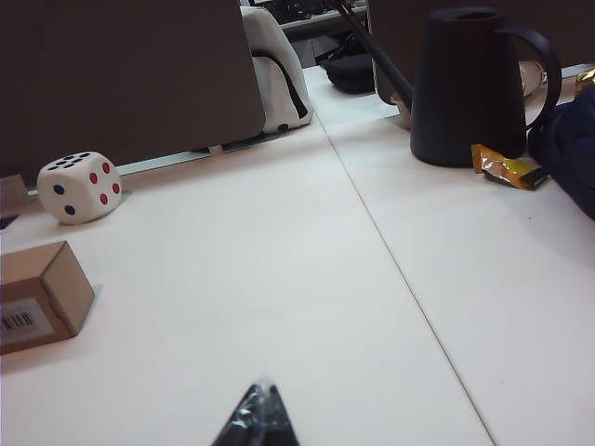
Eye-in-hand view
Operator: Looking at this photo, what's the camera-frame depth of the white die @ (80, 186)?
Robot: around 22.6 inches
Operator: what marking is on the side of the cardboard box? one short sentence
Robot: It has a pale label with a black barcode.
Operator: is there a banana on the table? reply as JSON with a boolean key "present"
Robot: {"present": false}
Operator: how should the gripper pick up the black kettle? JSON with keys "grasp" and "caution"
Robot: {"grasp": "close on the handle and lift slowly", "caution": "keep it upright in case there is liquid inside, and avoid knocking the long spout"}
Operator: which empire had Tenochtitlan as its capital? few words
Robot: the Aztec Empire
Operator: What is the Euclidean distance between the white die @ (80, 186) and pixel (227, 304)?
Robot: around 12.9 inches
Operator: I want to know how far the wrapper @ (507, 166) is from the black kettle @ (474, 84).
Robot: around 3.9 inches
